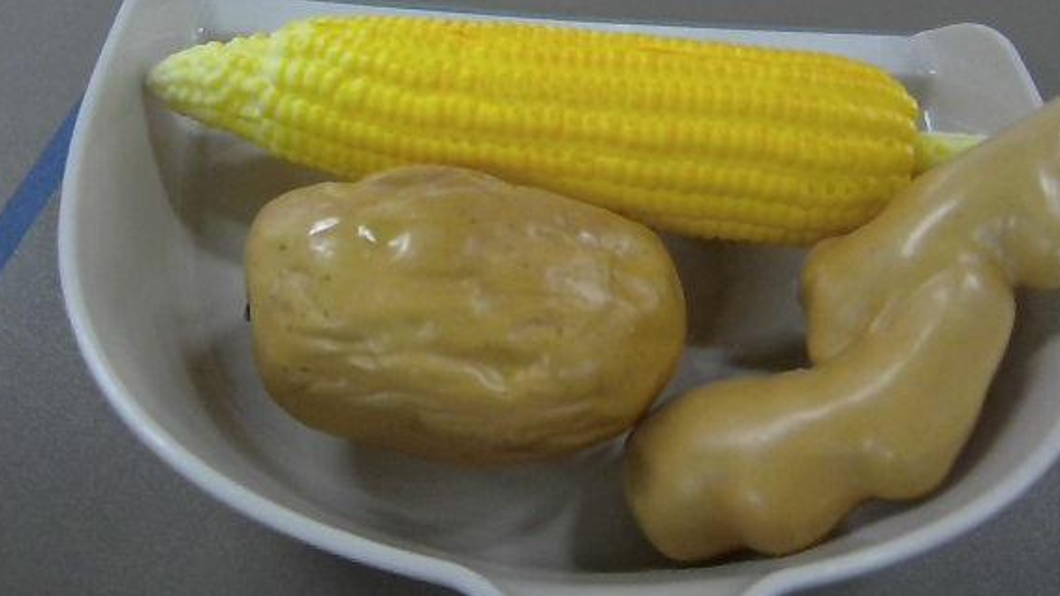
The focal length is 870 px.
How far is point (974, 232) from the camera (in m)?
0.17
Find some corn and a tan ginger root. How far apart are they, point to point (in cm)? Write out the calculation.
Corn: pixel (711, 140), depth ≈ 19.4 cm
Tan ginger root: pixel (754, 461), depth ≈ 15.5 cm
Difference in the image plane ≈ 5.9 cm
Depth difference = 19.4 - 15.5 = 3.9 cm
Straight-line distance = √(difference in the image plane² + depth difference²) = √(5.9² + 3.9²) = 7.1 cm
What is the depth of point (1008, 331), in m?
0.17
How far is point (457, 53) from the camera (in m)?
0.20
